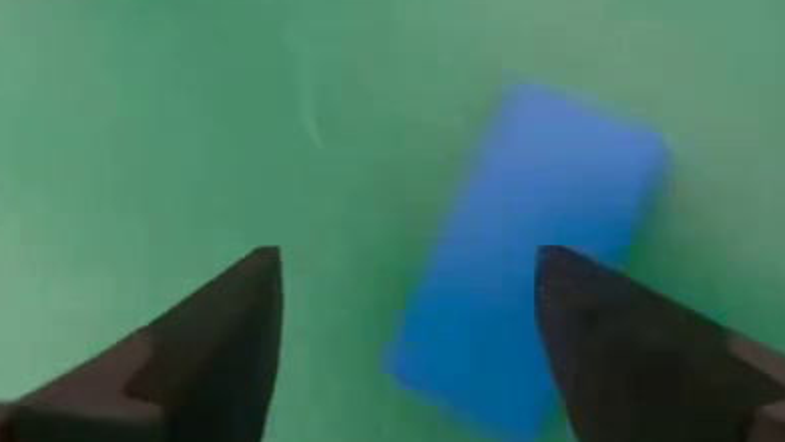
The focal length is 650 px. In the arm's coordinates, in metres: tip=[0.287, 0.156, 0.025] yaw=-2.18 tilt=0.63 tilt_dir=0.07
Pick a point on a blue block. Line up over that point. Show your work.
Blue block: at (522, 268)
Going straight down, the gripper lands at: (430, 265)
Offset right in the picture: about 0.016 m
Offset up in the picture: about -0.001 m
Picture right, in the arm's axes = (cos(yaw), sin(yaw)) = (cos(-2.18), sin(-2.18)) = (-0.572, -0.820)
Picture up, in the arm's axes = (-sin(yaw), cos(yaw)) = (0.820, -0.572)
Move = offset right * picture right + offset up * picture up = 0.016 * (-0.572, -0.820) + (-0.001) * (0.820, -0.572) = (-0.010, -0.013) m
New position = tip + move = (0.287, 0.156) + (-0.010, -0.013) = (0.277, 0.143) m
Length of the move = sqrt((-0.010)^2 + (-0.013)^2) = 0.016 m
Lined up to begin with (within 0.02 m)? 0.016 < 0.02, so yes
